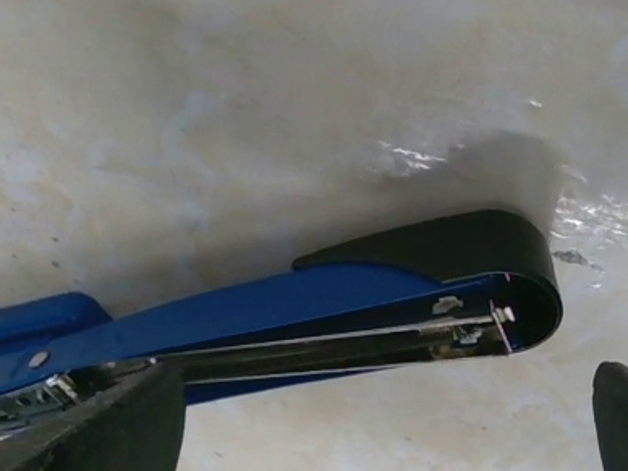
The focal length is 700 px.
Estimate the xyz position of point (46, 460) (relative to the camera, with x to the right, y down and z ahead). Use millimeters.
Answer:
(-34, 29, 93)

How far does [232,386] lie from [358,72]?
0.291ft

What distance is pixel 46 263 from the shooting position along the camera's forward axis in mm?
216

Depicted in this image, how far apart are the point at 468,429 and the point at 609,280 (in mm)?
76

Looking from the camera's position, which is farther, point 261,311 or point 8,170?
point 8,170

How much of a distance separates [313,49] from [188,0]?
0.089 feet

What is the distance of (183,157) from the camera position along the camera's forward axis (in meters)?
0.178

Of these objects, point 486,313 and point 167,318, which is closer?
point 486,313

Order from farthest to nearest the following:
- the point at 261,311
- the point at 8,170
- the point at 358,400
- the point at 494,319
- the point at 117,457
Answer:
the point at 358,400 → the point at 8,170 → the point at 261,311 → the point at 494,319 → the point at 117,457

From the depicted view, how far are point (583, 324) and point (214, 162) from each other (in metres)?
0.104

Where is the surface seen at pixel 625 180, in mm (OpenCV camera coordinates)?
(69, -12, 149)

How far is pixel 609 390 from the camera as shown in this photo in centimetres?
12.8

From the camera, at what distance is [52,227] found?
205 mm

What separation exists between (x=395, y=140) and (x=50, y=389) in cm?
12.3

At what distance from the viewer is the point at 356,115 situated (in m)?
0.158

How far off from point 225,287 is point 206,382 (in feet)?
0.092

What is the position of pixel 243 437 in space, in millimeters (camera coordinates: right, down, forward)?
(-24, 72, 250)

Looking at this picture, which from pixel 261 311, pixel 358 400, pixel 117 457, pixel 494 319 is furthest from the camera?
pixel 358 400

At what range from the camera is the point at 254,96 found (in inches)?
6.36

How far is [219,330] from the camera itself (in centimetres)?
17.8

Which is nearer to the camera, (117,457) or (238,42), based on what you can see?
(117,457)

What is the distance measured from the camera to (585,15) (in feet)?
0.428

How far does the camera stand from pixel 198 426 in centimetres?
25.3
